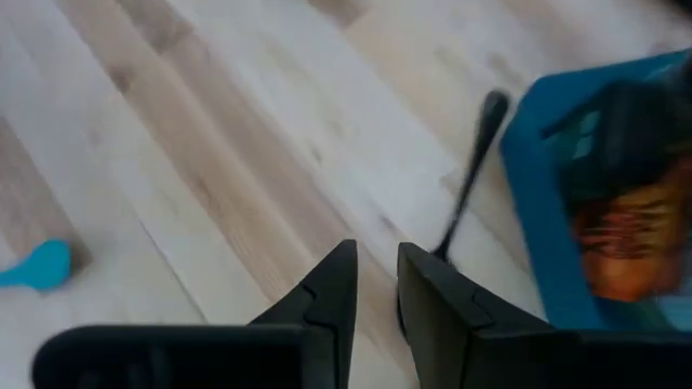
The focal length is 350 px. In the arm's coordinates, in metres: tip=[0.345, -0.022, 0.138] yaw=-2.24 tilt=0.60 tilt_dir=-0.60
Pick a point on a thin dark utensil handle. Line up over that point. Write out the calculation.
Thin dark utensil handle: pixel (495, 104)
Spot straight below the gripper: (370, 271)
Error right in the image ≈ 0.100 m
Error up in the image ≈ 0.129 m
Image right, in the arm's axes = (cos(yaw), sin(yaw)) = (cos(-2.24), sin(-2.24)) = (-0.620, -0.784)
Image up, in the arm's axes = (-sin(yaw), cos(yaw)) = (0.784, -0.620)
Move = error right * image right + error up * image up = 0.100 * (-0.620, -0.784) + 0.129 * (0.784, -0.620) = (0.039, -0.158) m
Goal = tip + move = (0.345, -0.022) + (0.039, -0.158) = (0.384, -0.180) m
Distance to move = sqrt(0.039^2 + (-0.158)^2) = 0.163 m
Lined up to begin with (within 0.02 m)? 0.163 >= 0.02, so no
